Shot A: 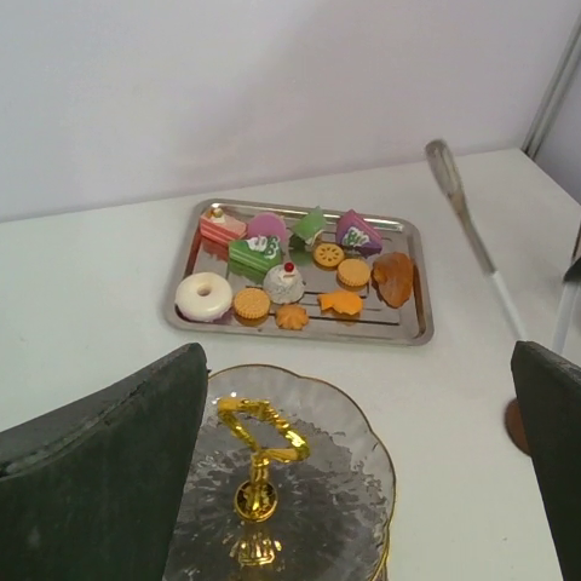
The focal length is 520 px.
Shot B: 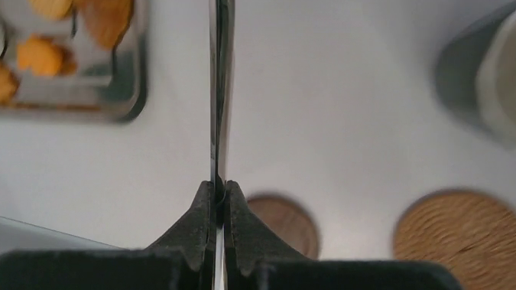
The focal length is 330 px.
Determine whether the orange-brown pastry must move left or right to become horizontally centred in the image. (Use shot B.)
Right
